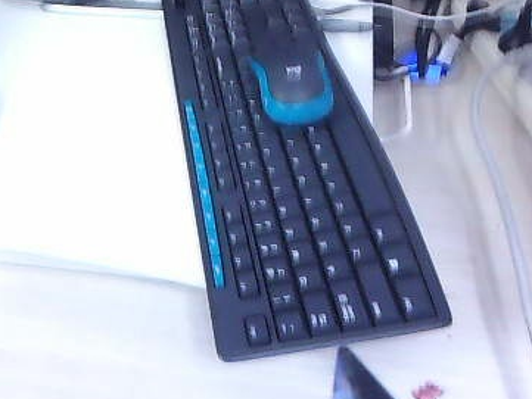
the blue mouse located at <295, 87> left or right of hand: Right
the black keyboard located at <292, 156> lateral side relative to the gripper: Right
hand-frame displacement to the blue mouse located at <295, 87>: Right by 82 mm, then down by 176 mm, then forward by 380 mm
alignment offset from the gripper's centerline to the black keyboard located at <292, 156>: Right by 78 mm, then down by 215 mm
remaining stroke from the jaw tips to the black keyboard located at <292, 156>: 344 mm
